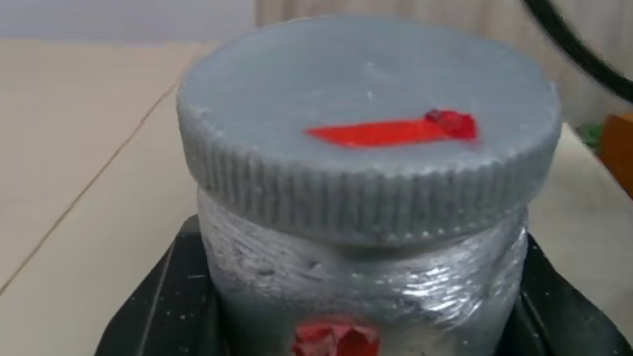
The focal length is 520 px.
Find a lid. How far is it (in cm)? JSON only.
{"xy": [295, 77], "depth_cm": 6.5}
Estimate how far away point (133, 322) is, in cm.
6.3
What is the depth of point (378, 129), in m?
0.055
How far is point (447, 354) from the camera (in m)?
0.061
